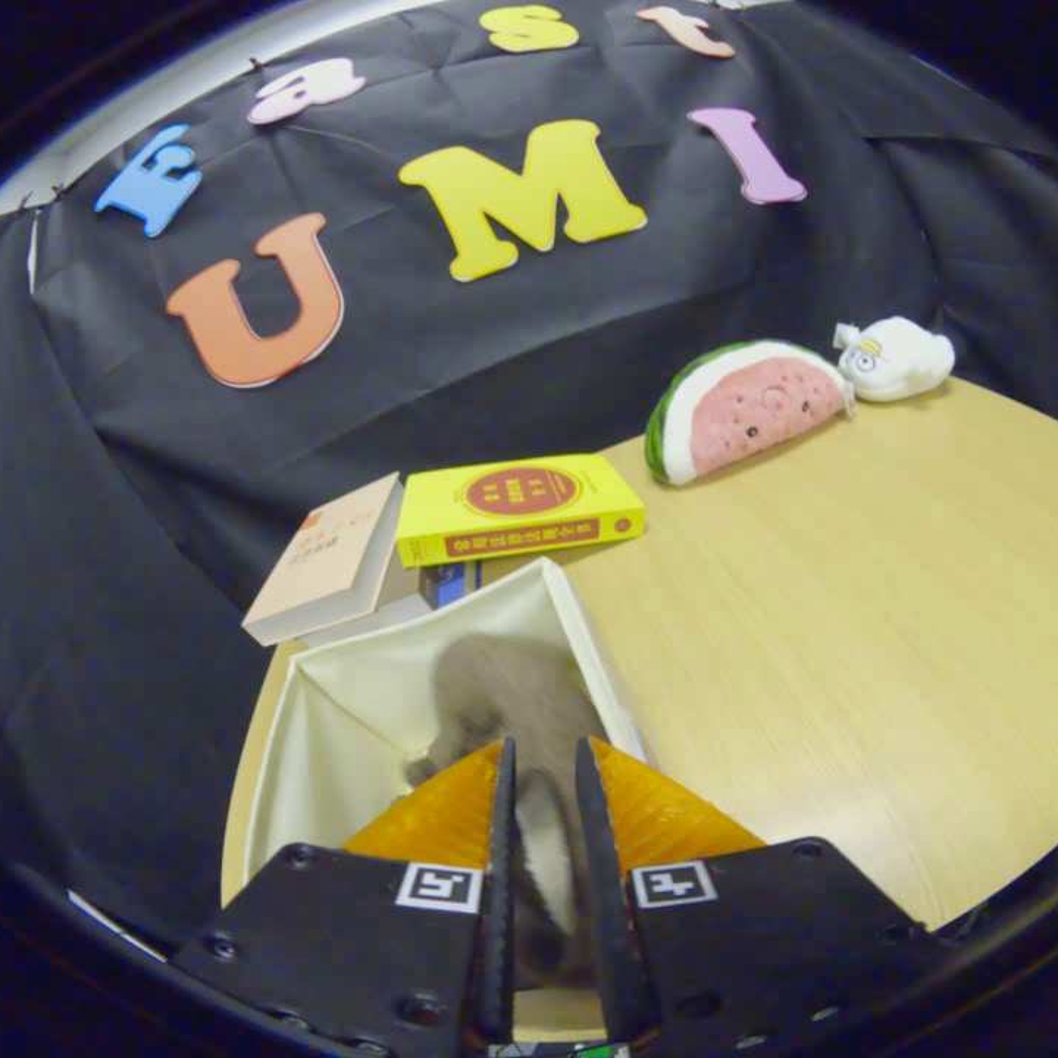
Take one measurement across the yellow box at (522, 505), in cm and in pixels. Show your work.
Actual size ~ 26.0 cm
Opposite edges: (398, 521), (633, 492)
Apparent size = sqrt((633 - 398)**2 + (521 - 492)**2) = 237 px
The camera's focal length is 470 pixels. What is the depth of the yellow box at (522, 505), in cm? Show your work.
Distance from the camera = focal length * actual size / apparent size = 470 * 26.0 / 237 = 51.6 cm
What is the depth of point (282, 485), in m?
0.771
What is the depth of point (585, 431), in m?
0.821
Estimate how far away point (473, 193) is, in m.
0.562
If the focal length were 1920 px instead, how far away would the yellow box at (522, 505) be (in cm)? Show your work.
Distance from the camera = focal length * actual size / apparent size = 1920 * 26.0 / 237 = 210.6 cm
